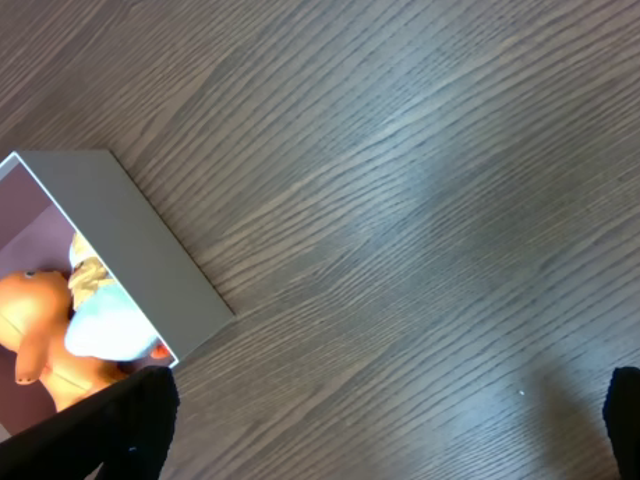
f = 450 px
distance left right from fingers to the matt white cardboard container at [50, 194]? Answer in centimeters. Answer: 24.0 cm to the left
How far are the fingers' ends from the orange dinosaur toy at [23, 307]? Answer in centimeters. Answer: roughly 42.9 cm
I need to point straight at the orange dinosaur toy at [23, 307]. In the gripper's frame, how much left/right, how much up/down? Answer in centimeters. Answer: 31.3 cm to the left, 15.3 cm down
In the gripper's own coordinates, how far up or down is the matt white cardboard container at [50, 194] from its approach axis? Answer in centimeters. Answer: 4.1 cm down
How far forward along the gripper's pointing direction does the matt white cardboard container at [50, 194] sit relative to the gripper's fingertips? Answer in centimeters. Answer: roughly 22.8 cm
